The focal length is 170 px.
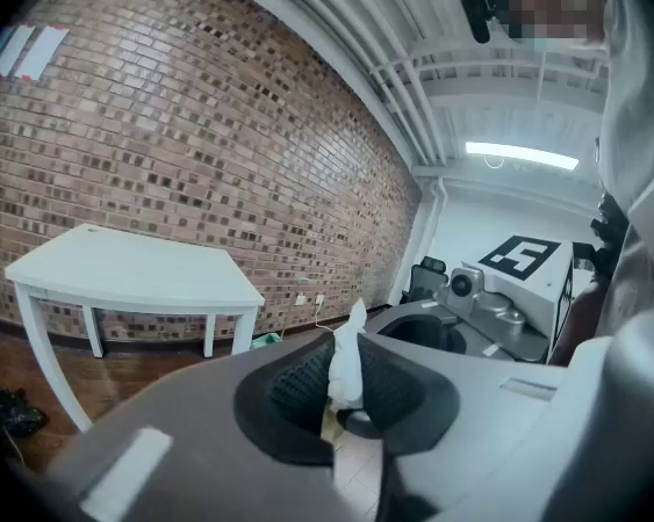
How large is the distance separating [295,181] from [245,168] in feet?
1.214

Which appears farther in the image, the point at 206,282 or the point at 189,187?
the point at 189,187

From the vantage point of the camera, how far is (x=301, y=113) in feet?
3.280

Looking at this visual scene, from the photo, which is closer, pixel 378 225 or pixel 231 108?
pixel 231 108

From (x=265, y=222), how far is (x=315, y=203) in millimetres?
446

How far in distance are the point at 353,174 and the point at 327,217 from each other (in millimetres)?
526

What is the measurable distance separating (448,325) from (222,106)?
1.264m

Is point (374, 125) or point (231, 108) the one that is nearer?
point (231, 108)

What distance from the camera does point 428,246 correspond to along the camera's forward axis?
2.674 m

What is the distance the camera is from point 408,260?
10.058 ft

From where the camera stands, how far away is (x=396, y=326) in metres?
0.137

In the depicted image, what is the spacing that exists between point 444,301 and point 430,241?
302.7cm

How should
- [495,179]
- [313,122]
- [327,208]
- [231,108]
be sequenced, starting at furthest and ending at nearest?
[495,179]
[327,208]
[313,122]
[231,108]

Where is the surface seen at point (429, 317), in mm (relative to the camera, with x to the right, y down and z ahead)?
(81, 46, 125)

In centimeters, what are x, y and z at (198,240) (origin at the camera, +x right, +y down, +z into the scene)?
(-73.7, -10.4, 88.1)

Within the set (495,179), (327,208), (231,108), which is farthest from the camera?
(495,179)

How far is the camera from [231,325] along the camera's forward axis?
119.2 centimetres

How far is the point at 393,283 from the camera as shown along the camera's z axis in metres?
3.142

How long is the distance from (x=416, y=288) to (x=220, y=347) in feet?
7.215

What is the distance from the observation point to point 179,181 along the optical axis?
27.95 inches

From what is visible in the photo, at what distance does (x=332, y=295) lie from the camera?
75.52 inches

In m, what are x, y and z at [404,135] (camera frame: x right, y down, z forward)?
(1.081, -1.764, 1.959)

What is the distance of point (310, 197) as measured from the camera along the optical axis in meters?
1.322
